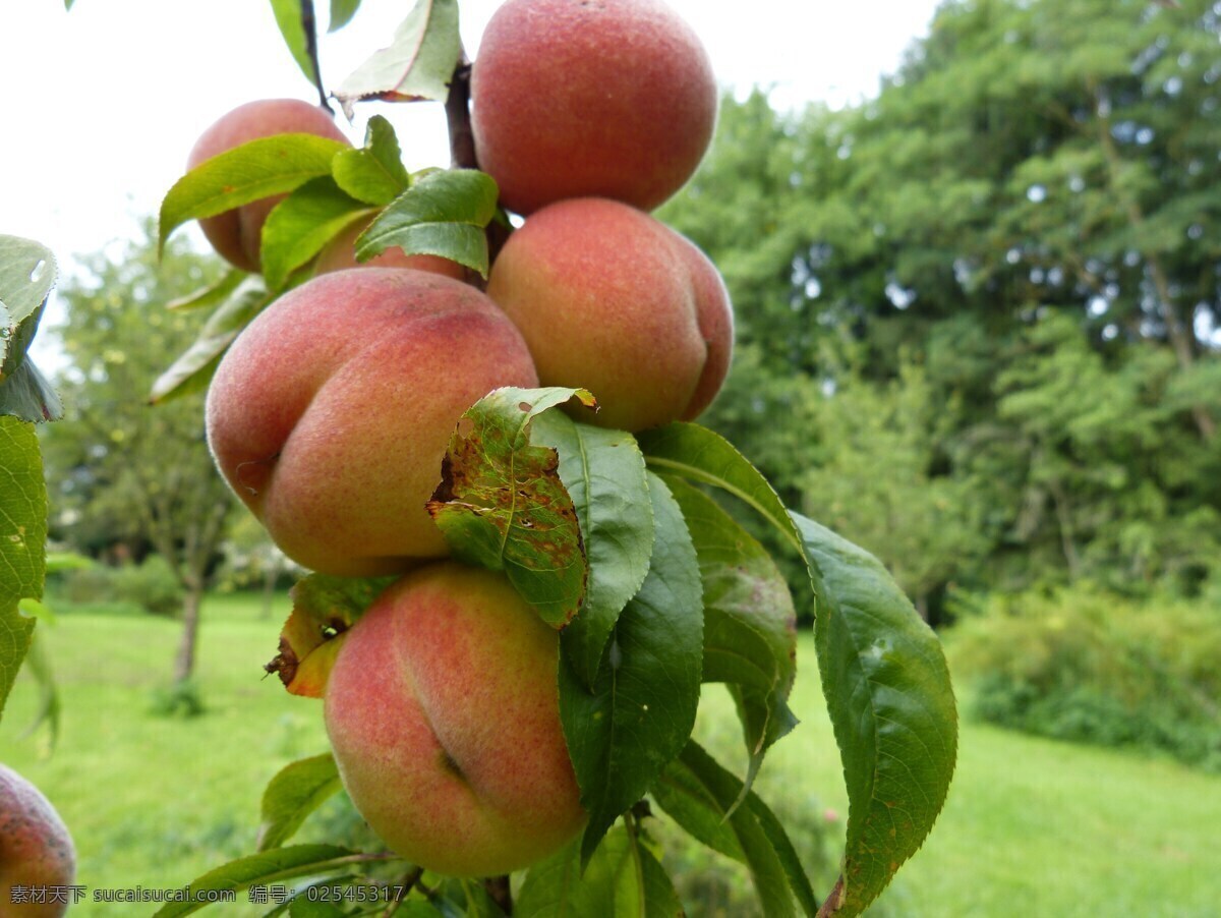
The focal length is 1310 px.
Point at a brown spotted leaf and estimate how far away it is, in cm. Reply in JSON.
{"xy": [514, 501], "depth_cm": 28.6}
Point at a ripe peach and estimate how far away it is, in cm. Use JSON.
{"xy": [355, 411], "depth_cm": 30.6}
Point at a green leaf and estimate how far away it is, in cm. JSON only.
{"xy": [640, 680], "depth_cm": 29.9}
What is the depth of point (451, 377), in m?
0.311
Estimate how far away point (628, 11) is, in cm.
35.8
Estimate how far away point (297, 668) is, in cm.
34.3
